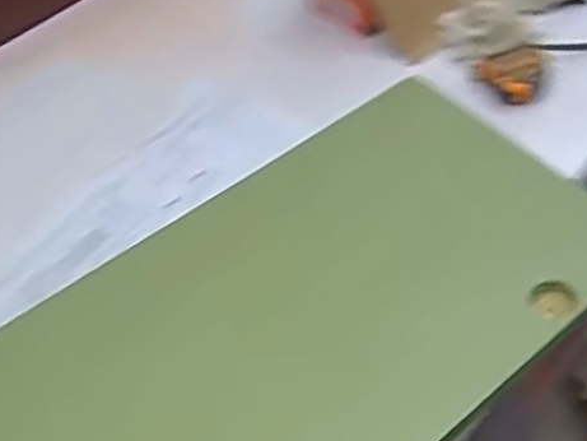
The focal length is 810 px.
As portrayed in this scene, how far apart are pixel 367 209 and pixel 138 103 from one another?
249 millimetres

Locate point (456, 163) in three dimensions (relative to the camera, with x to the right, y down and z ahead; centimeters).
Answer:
(15.7, -5.5, 76.9)

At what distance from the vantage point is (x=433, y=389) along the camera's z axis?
818 millimetres

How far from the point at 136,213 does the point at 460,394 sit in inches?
14.13

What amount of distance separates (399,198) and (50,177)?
330mm

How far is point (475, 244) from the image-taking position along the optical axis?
2.585 ft

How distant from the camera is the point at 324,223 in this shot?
2.703ft

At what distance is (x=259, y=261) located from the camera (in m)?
0.830

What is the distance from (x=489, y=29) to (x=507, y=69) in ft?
0.189

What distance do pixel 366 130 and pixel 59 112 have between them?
298 mm

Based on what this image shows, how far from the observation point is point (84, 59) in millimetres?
855

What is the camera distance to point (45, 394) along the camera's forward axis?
0.773 m

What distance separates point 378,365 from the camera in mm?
828

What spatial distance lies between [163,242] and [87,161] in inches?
4.33

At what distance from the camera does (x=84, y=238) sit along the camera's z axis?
778 mm

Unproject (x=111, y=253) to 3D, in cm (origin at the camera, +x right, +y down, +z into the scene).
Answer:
(-15.7, 2.8, 77.4)

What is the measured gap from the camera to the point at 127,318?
80.9 centimetres

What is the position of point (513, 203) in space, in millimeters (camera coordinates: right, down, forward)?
(208, -16, 750)
